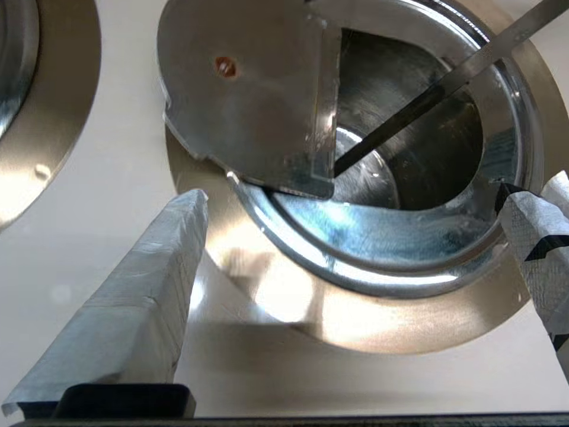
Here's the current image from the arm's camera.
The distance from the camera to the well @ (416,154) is 11 in.
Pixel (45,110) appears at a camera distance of 9 in.
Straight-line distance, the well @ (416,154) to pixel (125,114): 8 in.
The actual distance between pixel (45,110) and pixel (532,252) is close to 10 in.
